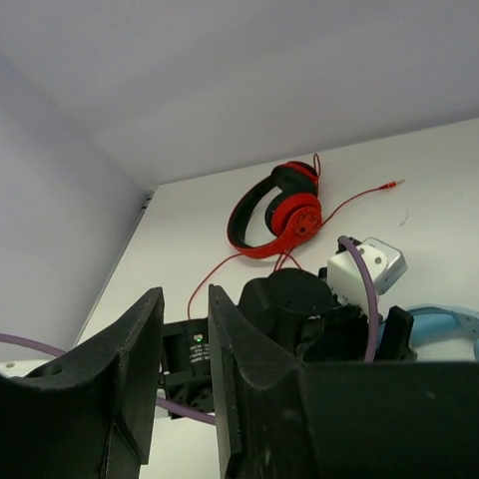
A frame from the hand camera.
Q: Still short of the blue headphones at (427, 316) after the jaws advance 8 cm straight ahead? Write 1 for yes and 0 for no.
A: 1
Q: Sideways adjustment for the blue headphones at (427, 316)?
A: My estimate is 253 mm right.
